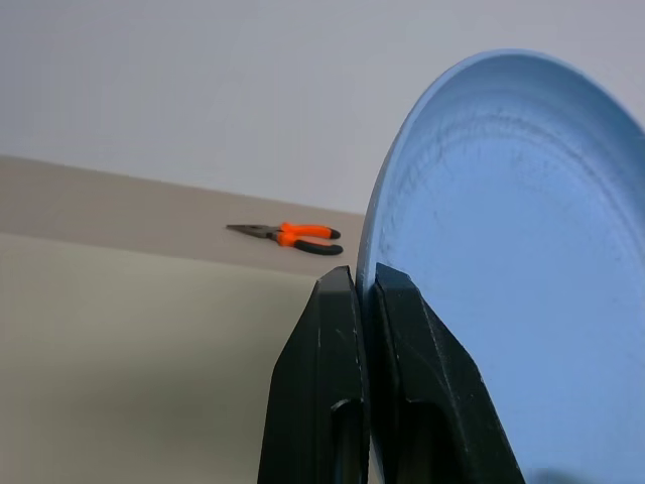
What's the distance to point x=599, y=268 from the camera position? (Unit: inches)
About 6.8 inches from the camera.
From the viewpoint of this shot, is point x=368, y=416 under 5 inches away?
Yes
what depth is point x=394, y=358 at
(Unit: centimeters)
Approximately 6.6 centimeters.
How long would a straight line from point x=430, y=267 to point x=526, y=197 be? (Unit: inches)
I get 2.5 inches.
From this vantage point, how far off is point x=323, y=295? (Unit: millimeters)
That's 77 millimeters.
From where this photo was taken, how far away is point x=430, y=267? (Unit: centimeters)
It's about 12.4 centimeters away.
